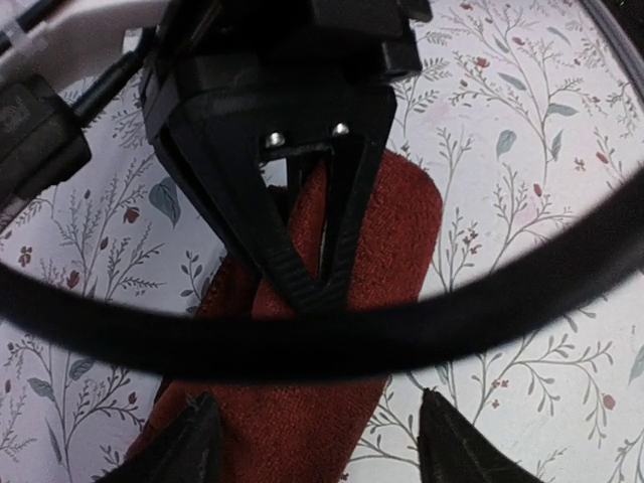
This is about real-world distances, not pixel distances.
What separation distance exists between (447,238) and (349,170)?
8.0 cm

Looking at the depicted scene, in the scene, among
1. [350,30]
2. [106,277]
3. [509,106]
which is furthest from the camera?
[509,106]

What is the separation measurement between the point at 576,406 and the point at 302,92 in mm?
186

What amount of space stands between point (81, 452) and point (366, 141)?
21.3 cm

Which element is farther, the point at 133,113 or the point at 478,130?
the point at 133,113

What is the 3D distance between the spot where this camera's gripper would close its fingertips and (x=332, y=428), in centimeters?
1.1

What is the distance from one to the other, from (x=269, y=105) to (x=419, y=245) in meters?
0.07

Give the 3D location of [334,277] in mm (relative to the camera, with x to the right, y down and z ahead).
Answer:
(5, 13, 109)

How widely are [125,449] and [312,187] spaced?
161 millimetres

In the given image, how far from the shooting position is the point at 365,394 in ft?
0.35

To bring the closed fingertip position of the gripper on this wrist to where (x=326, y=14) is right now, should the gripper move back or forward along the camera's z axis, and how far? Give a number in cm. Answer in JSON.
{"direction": "back", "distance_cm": 3.4}

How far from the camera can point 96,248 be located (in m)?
0.18

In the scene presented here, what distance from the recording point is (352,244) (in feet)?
0.36

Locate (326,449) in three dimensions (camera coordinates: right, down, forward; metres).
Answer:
(0.003, 0.072, 0.101)

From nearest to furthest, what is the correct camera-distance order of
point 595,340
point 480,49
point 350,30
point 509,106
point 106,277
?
1. point 350,30
2. point 595,340
3. point 106,277
4. point 509,106
5. point 480,49

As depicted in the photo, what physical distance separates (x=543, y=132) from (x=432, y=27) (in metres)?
0.12

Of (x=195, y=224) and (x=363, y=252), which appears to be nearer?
(x=363, y=252)

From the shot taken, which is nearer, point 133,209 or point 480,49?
point 133,209

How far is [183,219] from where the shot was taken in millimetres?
179

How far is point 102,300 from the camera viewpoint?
16.5 cm

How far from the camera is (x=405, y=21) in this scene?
74 millimetres

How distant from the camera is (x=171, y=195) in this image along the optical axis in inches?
7.30

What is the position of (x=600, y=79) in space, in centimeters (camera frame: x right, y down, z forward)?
(23.4, -13.0, 19.8)

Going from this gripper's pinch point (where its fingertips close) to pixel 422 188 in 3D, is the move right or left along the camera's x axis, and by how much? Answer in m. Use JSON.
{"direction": "right", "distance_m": 0.036}

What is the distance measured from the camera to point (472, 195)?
0.558 feet

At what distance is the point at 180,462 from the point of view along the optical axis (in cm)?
6.1

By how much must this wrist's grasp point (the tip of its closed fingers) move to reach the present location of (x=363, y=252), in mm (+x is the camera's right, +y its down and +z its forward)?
(14, -47, 19)
